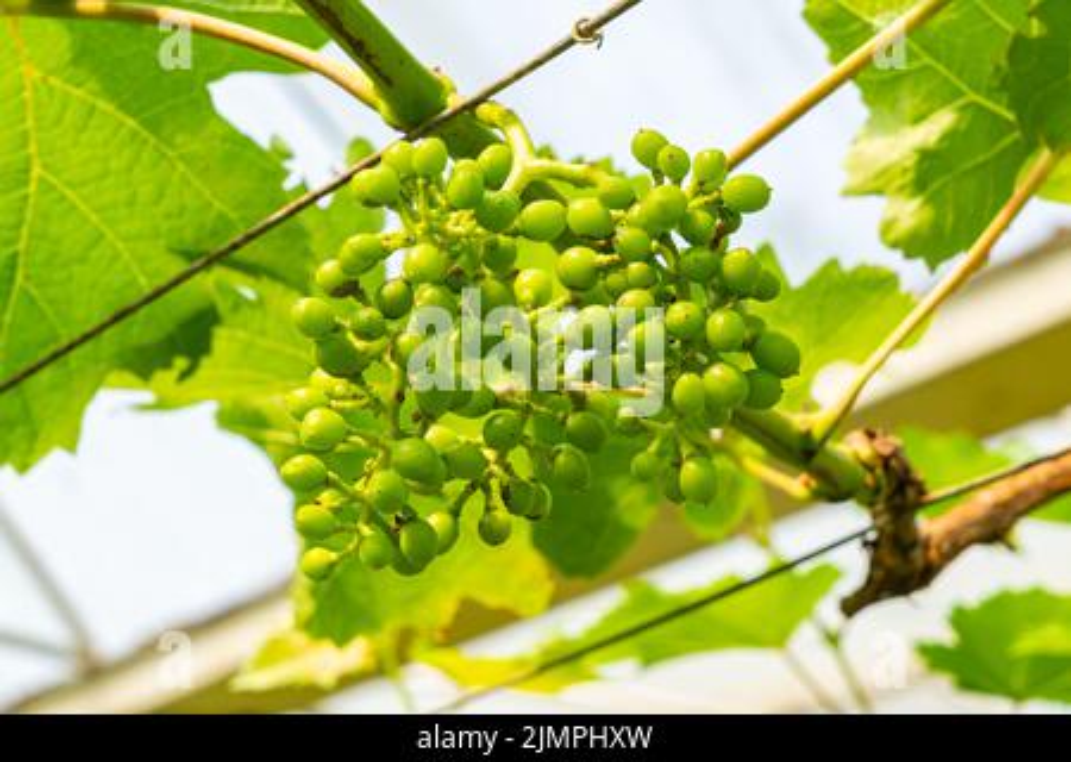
Work out how much farther pixel (58, 296) lies from the camera than the grape cluster located at (520, 420) does. (Unit: centimetres)
Answer:
Relative to the camera, pixel (58, 296) is deeper than the grape cluster located at (520, 420) by 21.0 cm.
Pixel (684, 391) — depth in centimetres?
Answer:
The distance between the camera and pixel (684, 391) comes out to 68.5 cm.
How far does the camera sit from pixel (817, 315) in centimetres?
Answer:
From where the picture was taken, pixel (817, 315) is about 97.3 cm away.
Give me the depth of pixel (581, 334). (Unit: centimetres)
Answer:
Looking through the camera, pixel (581, 334) is about 68.0 cm away.
So how far is the grape cluster located at (520, 420) from pixel (817, 315) in centimetres?
Answer:
Between the grape cluster located at (520, 420) and pixel (817, 315), the distance is 30.3 cm.
How far from pixel (581, 334) is pixel (58, 296) in centimetres?
Answer:
The segment joining pixel (58, 296) and pixel (581, 334) has a length of 27.7 cm.
